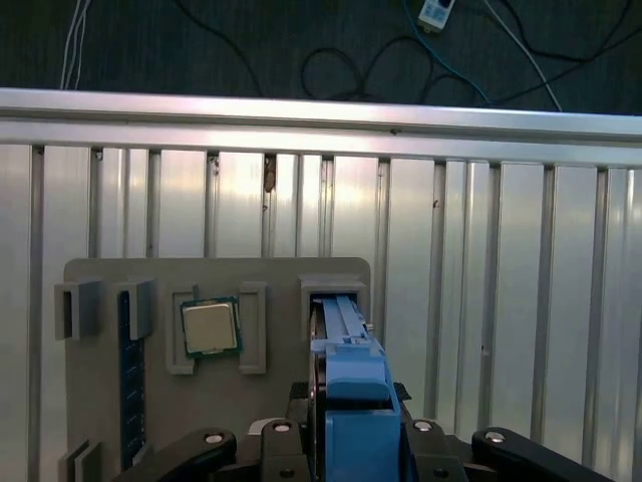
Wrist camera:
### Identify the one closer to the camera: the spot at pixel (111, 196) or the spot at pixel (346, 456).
the spot at pixel (346, 456)

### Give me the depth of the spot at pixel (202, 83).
about 110.2 cm

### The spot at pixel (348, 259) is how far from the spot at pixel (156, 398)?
about 16.2 cm

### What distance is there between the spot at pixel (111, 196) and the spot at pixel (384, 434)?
about 24.6 cm

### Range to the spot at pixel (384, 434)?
about 11.5 cm

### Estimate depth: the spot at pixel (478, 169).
about 28.4 cm

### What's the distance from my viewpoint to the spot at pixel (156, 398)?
about 27.1 cm

